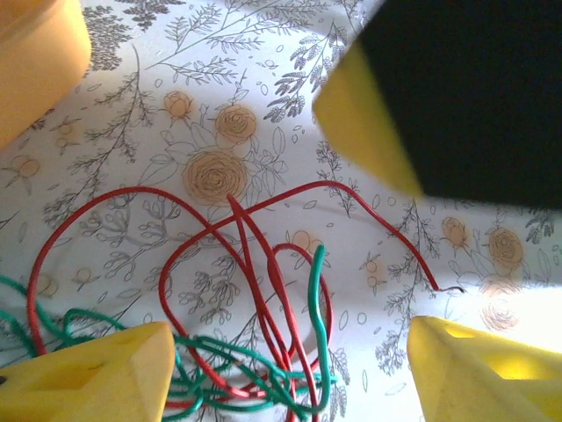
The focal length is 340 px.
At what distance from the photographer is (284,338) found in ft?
0.617

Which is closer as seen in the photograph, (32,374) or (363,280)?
(32,374)

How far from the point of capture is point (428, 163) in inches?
2.56

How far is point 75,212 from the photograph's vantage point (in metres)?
0.180

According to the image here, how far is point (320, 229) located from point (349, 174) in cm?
4.4

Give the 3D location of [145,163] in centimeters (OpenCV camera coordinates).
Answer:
(-8.3, -2.9, 20.5)

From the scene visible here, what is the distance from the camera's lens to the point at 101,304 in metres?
0.177

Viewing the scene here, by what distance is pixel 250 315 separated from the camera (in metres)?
0.189

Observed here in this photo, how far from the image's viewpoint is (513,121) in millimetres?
53

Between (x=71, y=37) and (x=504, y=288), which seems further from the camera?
(x=504, y=288)

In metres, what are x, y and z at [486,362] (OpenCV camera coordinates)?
(0.042, 0.032, 0.071)

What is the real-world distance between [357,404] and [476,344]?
13.4 cm

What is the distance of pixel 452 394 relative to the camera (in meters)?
0.071

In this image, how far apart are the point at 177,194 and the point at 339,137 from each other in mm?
142

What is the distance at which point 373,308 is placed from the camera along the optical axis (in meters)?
0.203

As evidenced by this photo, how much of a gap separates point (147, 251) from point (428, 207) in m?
0.181

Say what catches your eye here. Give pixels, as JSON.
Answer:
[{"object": "green cable", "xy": [314, 287]}]

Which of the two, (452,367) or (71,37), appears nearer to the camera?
(452,367)
